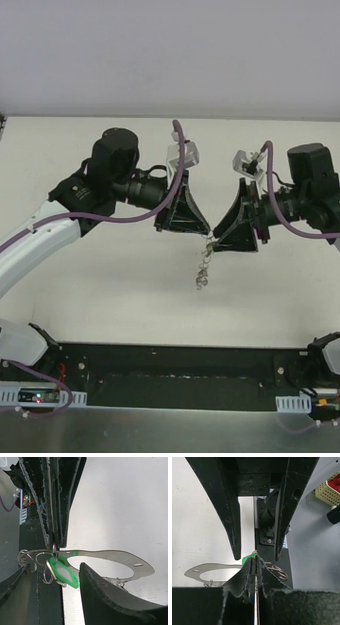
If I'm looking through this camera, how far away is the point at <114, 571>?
approx. 0.407 meters

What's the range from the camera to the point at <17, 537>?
approx. 0.543 meters

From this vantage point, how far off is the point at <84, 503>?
approx. 0.501 meters

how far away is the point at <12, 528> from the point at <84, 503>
approx. 0.249 meters

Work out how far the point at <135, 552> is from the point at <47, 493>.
approx. 0.333 meters

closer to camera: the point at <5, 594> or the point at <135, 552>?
the point at <5, 594>

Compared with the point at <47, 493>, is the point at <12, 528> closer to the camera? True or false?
false

